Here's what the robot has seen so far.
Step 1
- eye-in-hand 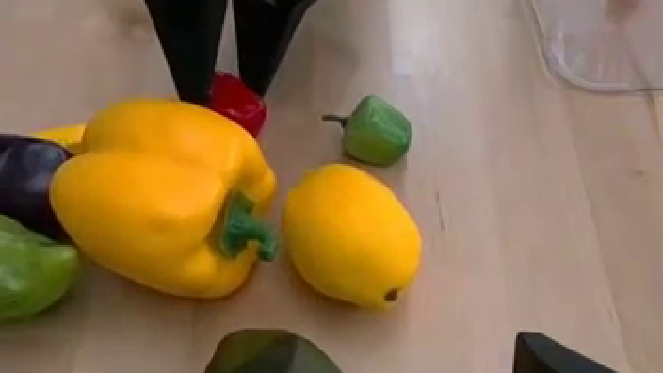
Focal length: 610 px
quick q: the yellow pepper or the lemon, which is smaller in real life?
lemon

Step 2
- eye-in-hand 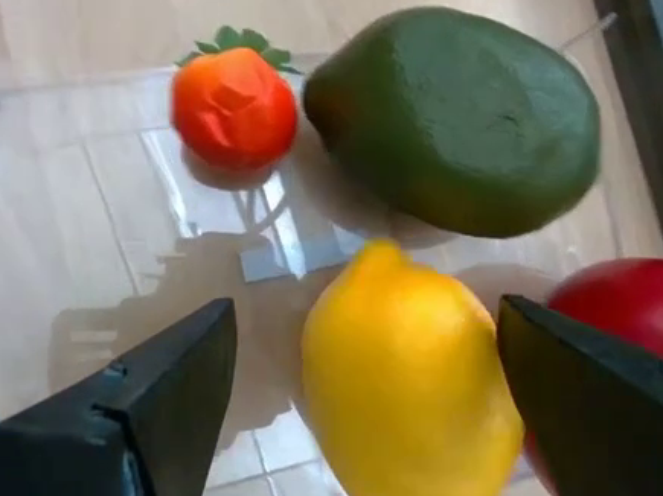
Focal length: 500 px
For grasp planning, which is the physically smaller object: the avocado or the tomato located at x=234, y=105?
tomato

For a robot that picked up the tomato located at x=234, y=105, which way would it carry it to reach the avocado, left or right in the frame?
right

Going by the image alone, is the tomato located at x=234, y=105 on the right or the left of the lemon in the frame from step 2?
left

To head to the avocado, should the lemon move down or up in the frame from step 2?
up

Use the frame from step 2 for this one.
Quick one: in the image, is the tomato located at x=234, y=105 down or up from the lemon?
up

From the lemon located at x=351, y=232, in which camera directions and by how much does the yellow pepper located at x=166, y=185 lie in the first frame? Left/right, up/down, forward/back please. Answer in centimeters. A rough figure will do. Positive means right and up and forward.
(-7, 2, -2)

